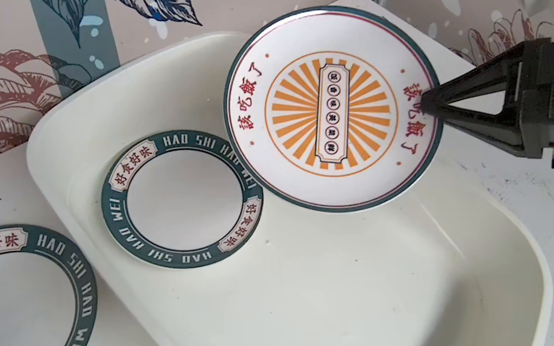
In this image, the depth of the spot at pixel column 286, row 91 is roughly 0.357 m.
The actual distance between the orange sunburst plate at pixel column 331, row 110 and the teal-rimmed plate at pixel column 182, row 200 is close to 0.202 m.
As the crow flies, the spot at pixel column 456, row 251 to the spot at pixel column 11, row 197 is 0.499 m.
